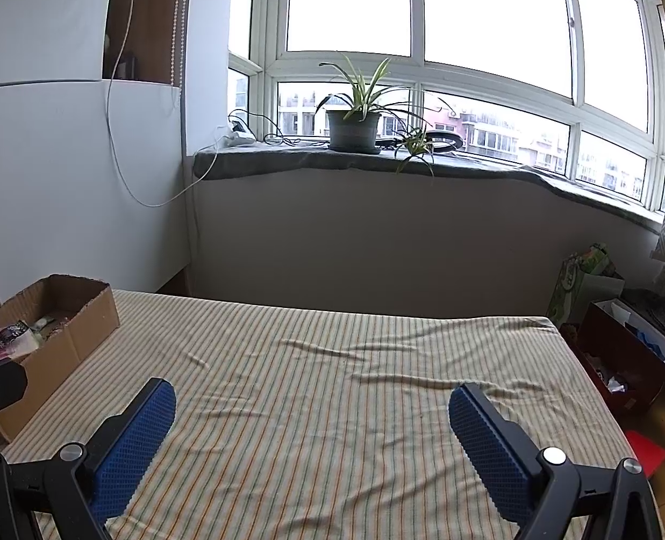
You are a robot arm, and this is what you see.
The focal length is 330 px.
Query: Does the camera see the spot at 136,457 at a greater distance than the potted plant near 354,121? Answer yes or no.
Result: no
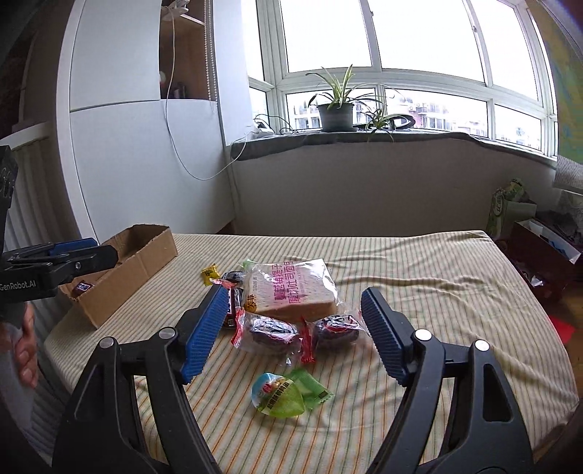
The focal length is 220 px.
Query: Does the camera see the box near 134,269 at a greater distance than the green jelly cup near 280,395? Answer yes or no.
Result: yes
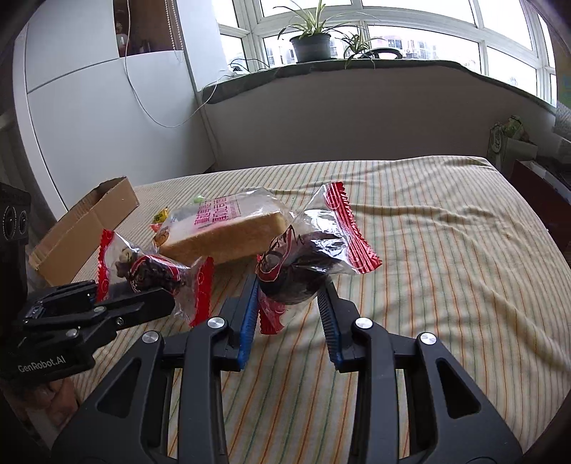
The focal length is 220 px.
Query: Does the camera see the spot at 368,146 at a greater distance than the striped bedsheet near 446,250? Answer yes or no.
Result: yes
